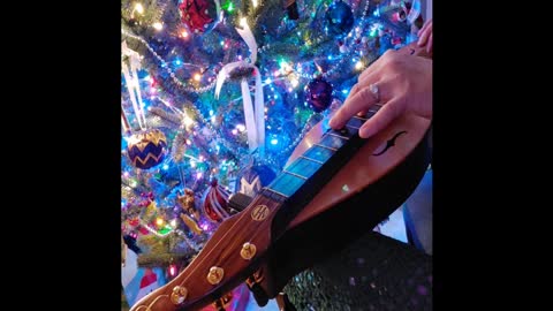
The camera sees the red ball ornament near (216, 203) at a depth of 956mm.
The distance between the lens and the gold ball ornament near (146, 149) is 1036mm.
The camera sees the surface at (330, 50) at a depth of 968mm.
